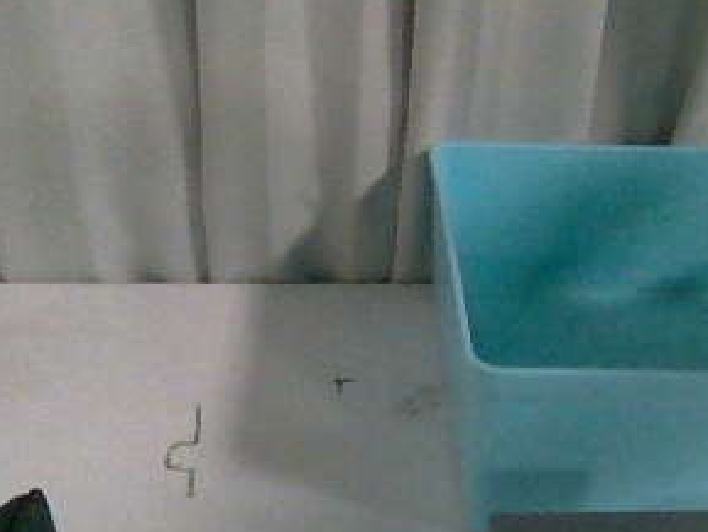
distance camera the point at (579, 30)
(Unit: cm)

55.7

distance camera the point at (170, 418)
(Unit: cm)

52.2

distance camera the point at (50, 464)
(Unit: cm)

49.0

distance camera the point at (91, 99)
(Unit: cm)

57.0

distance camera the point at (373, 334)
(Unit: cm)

59.6

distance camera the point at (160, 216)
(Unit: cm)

62.1

